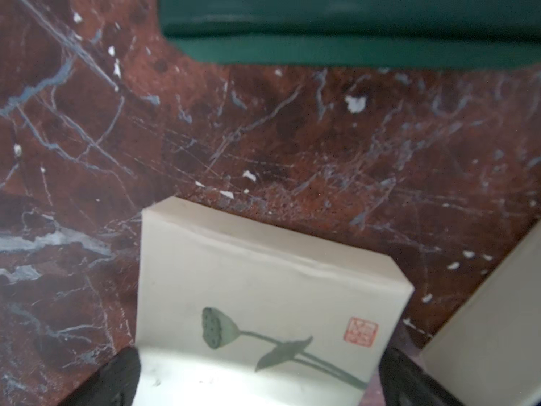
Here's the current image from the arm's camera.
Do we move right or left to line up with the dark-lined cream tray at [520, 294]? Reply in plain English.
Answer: Right, as far as I can tell.
